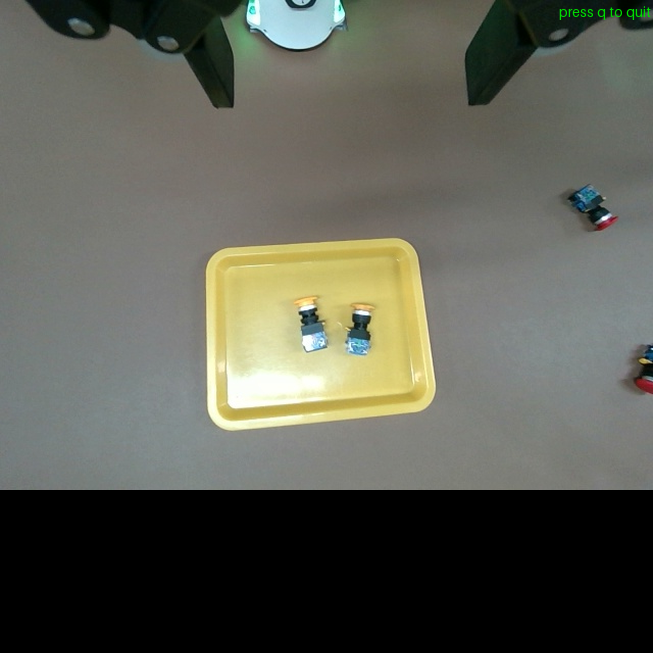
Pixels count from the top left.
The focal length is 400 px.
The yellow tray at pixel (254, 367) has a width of 33.4 cm.
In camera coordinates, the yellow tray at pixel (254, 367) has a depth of 59.8 cm.
